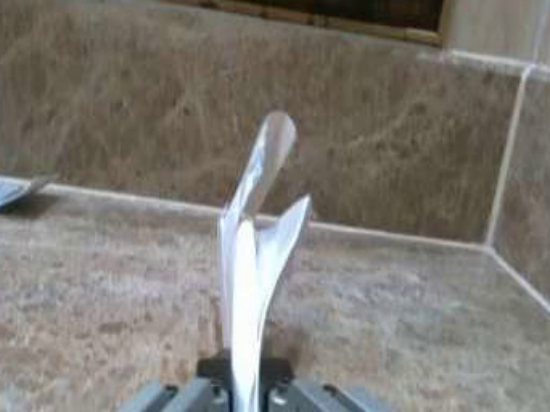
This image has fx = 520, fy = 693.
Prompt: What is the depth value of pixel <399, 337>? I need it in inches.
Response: 13.0

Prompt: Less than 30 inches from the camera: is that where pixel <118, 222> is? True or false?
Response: True.

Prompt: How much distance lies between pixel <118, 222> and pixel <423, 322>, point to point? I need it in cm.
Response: 22.2

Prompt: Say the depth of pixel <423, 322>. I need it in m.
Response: 0.352

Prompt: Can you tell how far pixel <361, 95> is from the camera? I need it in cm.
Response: 44.4

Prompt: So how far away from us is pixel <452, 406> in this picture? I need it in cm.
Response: 28.1

